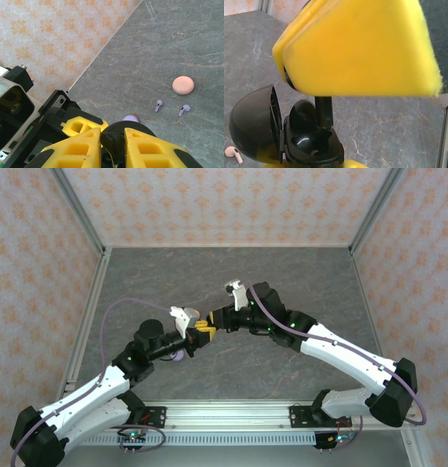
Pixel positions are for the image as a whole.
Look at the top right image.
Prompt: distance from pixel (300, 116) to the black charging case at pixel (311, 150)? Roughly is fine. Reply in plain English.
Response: 13mm

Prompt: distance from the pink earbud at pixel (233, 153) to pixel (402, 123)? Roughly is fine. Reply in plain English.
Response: 384mm

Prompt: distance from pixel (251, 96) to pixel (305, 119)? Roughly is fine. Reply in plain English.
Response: 21mm

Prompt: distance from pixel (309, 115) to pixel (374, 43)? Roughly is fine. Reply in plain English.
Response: 40mm

